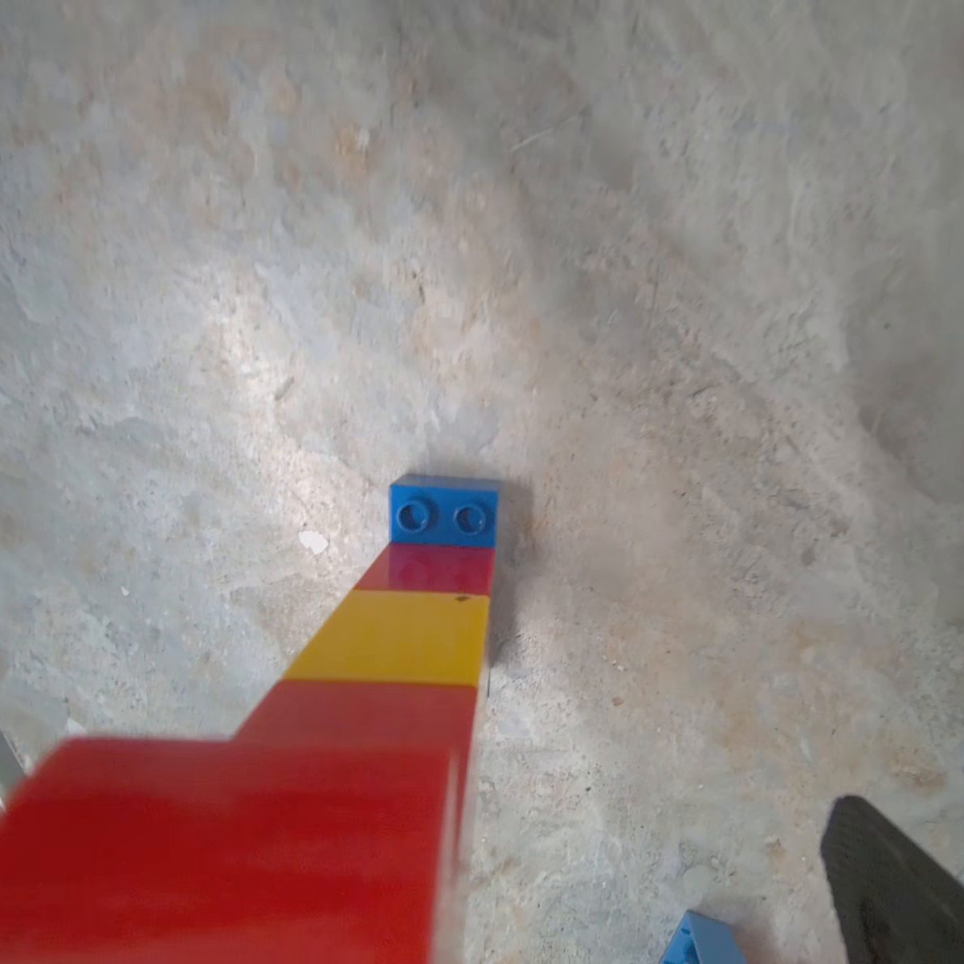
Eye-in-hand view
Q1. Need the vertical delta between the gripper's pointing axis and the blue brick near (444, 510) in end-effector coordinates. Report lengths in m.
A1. up 0.012 metres

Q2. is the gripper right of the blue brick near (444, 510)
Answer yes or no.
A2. yes

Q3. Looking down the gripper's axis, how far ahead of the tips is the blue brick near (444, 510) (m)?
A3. 0.089 metres

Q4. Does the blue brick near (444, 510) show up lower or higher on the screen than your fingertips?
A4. higher

